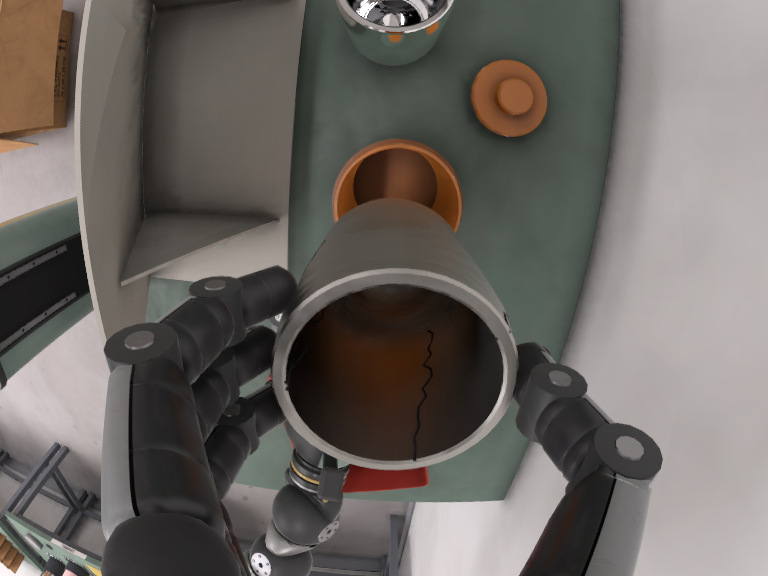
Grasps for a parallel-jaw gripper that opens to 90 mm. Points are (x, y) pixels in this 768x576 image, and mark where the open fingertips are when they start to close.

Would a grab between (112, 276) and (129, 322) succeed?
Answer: No

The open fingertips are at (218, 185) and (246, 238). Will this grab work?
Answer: No

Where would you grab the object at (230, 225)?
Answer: [[130, 240], [143, 292]]

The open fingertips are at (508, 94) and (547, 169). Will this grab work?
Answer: No

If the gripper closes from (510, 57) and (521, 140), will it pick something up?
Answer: Yes

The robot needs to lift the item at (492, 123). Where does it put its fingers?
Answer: [[491, 58], [519, 139]]

